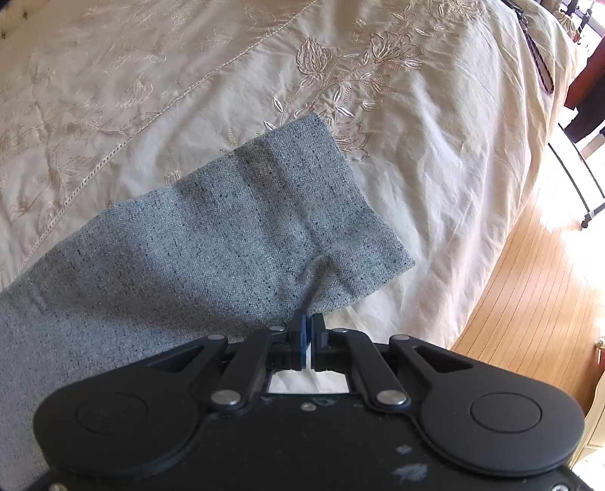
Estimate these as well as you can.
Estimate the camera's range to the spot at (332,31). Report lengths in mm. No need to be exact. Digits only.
246
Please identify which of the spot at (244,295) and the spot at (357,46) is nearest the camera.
spot at (244,295)
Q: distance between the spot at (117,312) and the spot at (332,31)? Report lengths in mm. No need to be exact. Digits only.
343
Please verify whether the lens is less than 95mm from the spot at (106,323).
Nope.
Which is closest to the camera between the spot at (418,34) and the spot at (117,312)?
spot at (117,312)
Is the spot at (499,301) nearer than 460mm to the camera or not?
Nope.
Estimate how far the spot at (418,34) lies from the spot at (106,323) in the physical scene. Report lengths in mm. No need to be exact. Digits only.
400
